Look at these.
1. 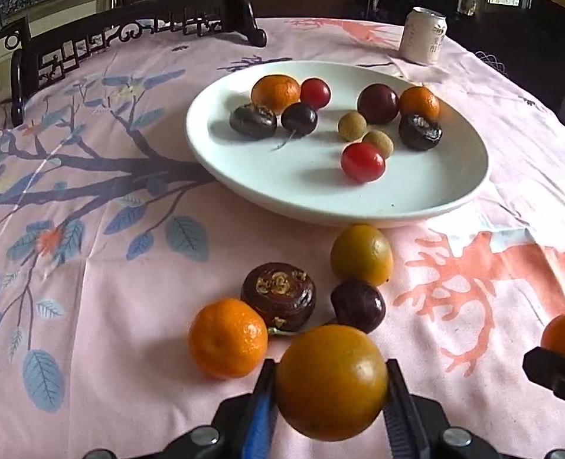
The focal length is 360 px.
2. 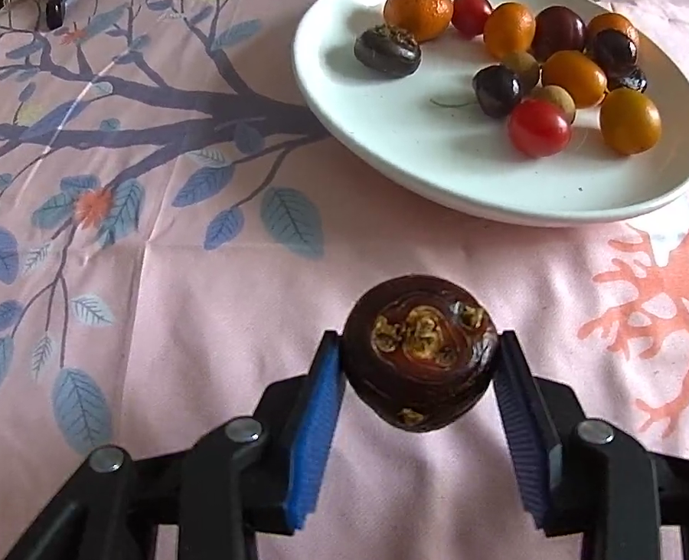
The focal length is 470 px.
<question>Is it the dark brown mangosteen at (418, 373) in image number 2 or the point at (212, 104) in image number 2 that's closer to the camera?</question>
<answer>dark brown mangosteen at (418, 373) in image number 2</answer>
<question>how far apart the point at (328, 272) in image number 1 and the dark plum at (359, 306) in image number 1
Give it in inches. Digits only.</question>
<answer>1.7</answer>
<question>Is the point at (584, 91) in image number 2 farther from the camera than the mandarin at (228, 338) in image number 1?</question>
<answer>yes</answer>
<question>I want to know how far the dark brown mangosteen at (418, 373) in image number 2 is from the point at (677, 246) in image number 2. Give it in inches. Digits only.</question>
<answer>7.4</answer>
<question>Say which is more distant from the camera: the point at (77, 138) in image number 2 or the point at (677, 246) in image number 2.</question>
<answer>point at (77, 138) in image number 2</answer>
